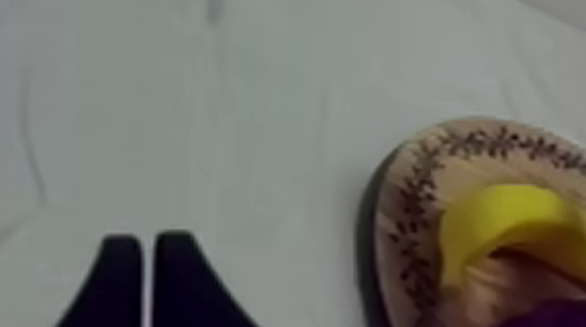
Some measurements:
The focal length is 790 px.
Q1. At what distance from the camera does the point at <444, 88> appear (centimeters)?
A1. 56.7cm

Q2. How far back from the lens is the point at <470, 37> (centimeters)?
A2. 64.0cm

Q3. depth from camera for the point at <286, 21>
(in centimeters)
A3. 54.1cm

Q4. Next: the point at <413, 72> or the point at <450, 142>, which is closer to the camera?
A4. the point at <450, 142>

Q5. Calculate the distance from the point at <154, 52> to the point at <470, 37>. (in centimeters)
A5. 29.5cm

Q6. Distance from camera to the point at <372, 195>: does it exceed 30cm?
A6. yep

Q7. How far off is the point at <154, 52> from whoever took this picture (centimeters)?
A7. 46.0cm

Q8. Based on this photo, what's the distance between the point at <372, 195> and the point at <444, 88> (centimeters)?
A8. 15.7cm

